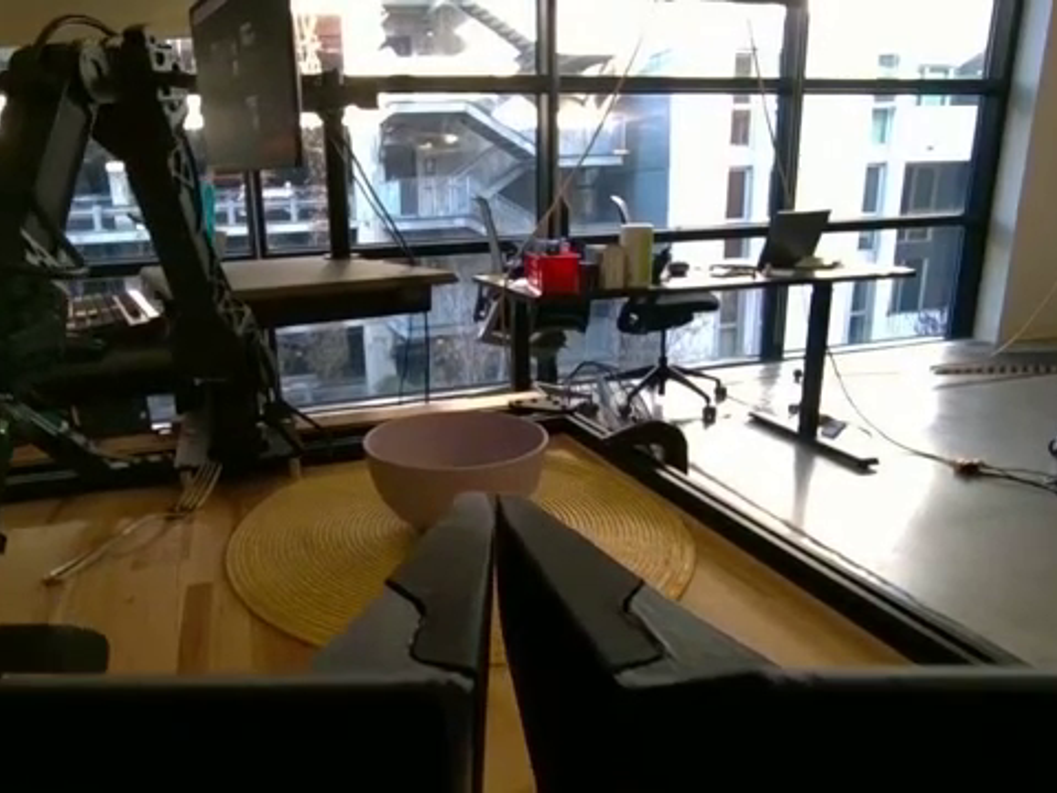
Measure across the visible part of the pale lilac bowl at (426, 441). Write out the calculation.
Physical size: about 15.0 cm
Edge pixels: (376, 485), (545, 430)
Size in pixels = sqrt((545 - 376)^2 + (485 - 430)^2) = 178 px
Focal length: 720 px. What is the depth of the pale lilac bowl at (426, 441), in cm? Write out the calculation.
Depth = focal length * physical size / size in pixels = 720 * 15.0 / 178 = 60.7 cm
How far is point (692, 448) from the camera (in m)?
3.081
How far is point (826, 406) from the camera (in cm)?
350.5
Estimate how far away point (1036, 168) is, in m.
4.164
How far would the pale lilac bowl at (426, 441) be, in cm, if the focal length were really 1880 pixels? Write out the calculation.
Depth = focal length * physical size / size in pixels = 1880 * 15.0 / 178 = 158.4 cm
